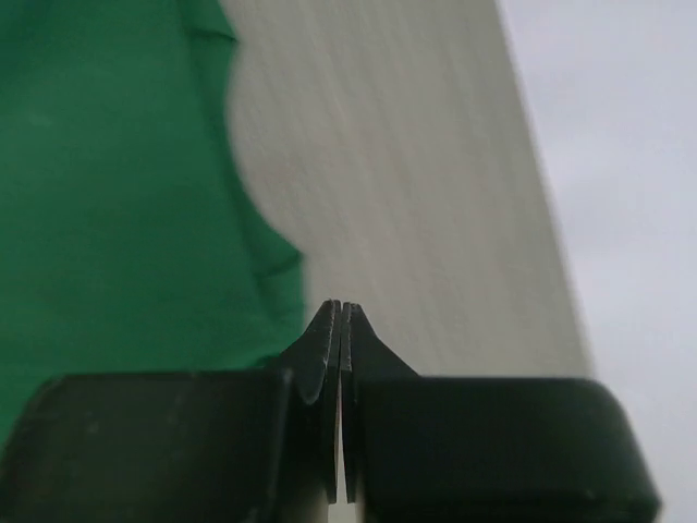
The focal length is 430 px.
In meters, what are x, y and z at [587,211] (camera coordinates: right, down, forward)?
(0.222, -0.046, 0.396)

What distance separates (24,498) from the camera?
0.029 metres

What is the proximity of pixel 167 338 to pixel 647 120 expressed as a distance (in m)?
0.375

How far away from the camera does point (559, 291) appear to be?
0.416 meters

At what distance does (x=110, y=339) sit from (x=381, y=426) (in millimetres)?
205

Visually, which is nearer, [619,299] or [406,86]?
[406,86]

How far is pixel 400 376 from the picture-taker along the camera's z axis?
0.268 ft

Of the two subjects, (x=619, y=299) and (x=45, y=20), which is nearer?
(x=45, y=20)

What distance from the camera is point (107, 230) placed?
0.657 ft

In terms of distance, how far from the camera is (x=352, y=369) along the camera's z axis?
0.085 m

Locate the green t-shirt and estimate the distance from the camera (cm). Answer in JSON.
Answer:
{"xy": [110, 185], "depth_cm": 20.0}

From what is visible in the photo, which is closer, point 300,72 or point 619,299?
point 300,72

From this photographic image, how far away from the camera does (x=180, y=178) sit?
20.9cm

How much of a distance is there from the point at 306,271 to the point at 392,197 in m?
0.087

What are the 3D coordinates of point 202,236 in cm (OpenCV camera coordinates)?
(-7.7, -1.3, 22.2)

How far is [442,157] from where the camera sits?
33.4 centimetres

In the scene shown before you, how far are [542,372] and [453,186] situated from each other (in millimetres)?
201

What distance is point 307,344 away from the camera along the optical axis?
0.101m
